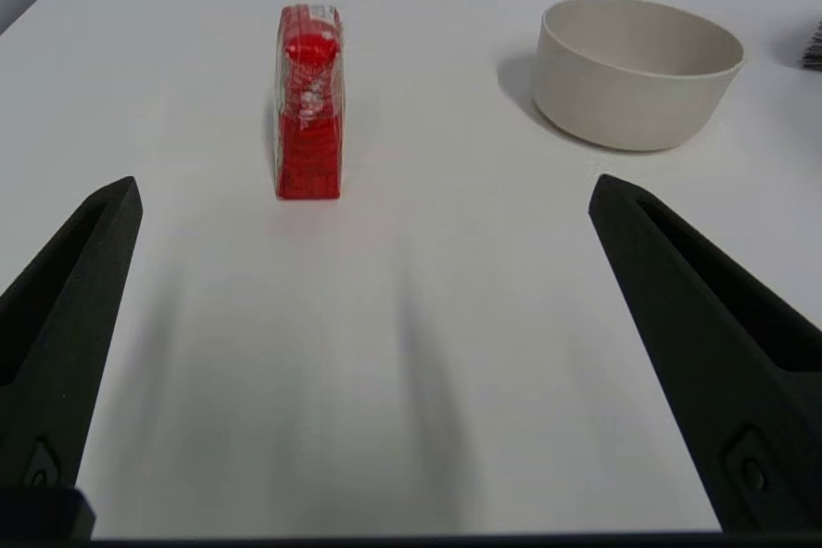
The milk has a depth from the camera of 27.7 centimetres.
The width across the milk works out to 3.2 centimetres.
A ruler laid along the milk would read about 9.7 centimetres.
